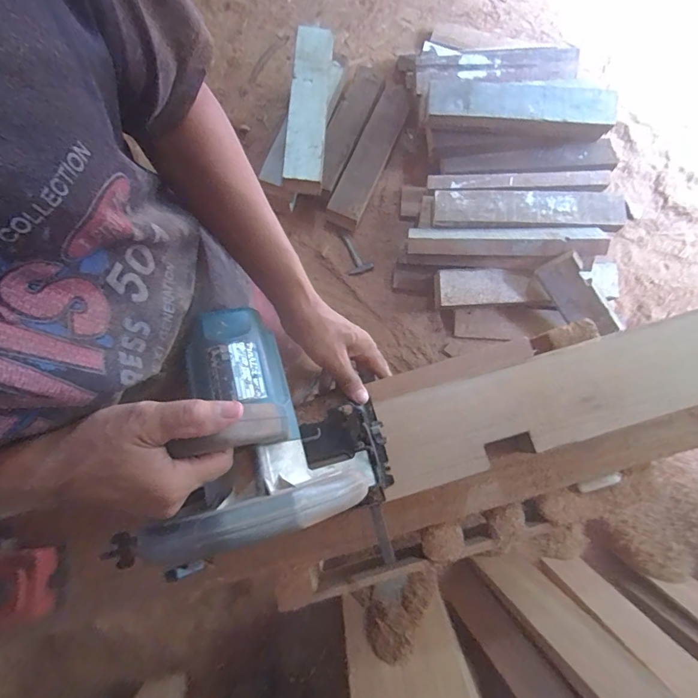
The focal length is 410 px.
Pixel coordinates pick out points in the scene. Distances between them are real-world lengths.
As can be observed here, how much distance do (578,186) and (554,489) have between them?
1024 millimetres

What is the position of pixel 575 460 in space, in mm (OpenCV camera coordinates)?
(304, 149, 549)

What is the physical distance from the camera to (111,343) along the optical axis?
0.997 ft

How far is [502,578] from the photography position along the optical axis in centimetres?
91.4

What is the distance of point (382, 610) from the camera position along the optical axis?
2.878 ft

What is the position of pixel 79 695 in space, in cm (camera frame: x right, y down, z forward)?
(-66.6, 85.5, 101.0)

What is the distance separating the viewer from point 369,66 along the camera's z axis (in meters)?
1.449

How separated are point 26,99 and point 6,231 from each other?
0.061 m

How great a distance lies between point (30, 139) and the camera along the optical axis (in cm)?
19.3

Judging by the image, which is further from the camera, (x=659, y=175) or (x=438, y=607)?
(x=659, y=175)

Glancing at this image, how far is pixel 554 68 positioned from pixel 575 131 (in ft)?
0.906

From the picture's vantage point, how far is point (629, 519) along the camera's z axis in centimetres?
100.3

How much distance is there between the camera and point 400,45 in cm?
147.9

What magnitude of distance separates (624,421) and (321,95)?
1221mm

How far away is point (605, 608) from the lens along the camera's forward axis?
0.836m

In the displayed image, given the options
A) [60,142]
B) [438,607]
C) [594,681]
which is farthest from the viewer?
[438,607]

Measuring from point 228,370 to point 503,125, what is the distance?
1193 millimetres

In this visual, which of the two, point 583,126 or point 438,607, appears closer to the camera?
point 438,607

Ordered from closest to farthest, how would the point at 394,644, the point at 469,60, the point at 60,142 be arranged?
the point at 60,142 → the point at 394,644 → the point at 469,60

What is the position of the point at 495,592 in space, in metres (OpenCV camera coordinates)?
(0.327, 0.543, 0.911)

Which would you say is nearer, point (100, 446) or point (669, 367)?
point (100, 446)

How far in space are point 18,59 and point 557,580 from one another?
1125 mm

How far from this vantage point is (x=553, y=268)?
1.129 m
